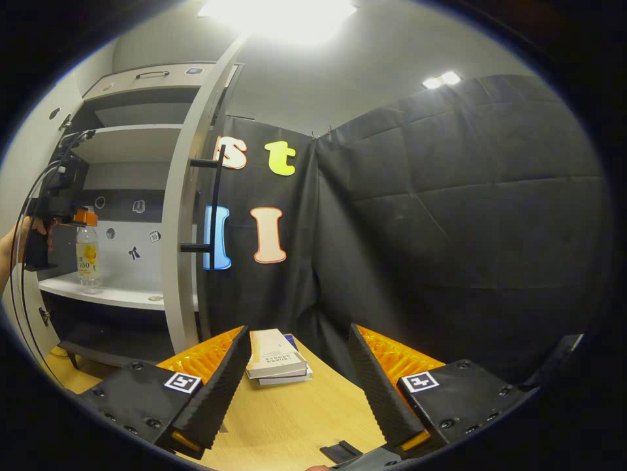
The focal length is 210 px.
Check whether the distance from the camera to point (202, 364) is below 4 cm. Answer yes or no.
no

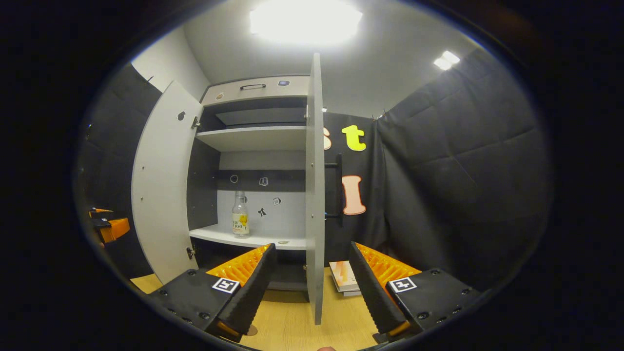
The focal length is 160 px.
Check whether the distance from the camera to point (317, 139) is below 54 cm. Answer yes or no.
yes

